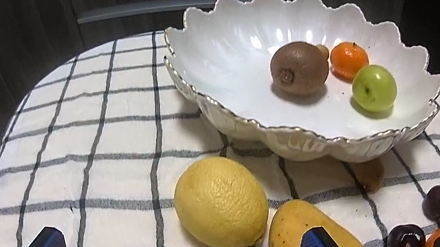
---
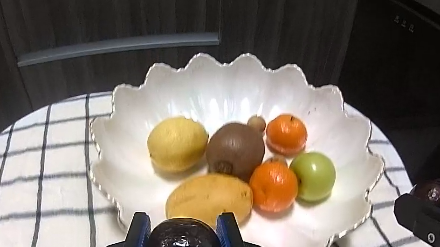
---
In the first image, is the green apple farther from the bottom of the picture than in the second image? yes
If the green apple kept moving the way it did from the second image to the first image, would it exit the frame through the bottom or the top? the top
